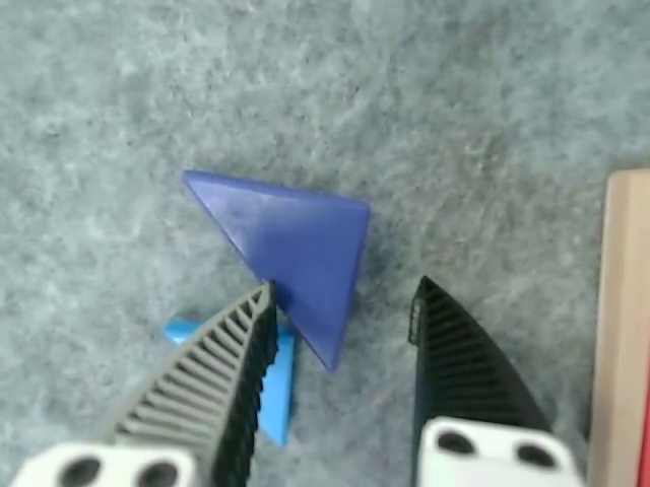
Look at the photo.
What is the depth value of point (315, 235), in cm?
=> 10.5cm
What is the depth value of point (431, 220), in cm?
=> 11.5cm
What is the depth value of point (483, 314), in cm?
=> 12.0cm
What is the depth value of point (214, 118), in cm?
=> 10.8cm
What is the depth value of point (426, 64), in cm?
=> 10.8cm
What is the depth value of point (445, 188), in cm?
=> 11.3cm
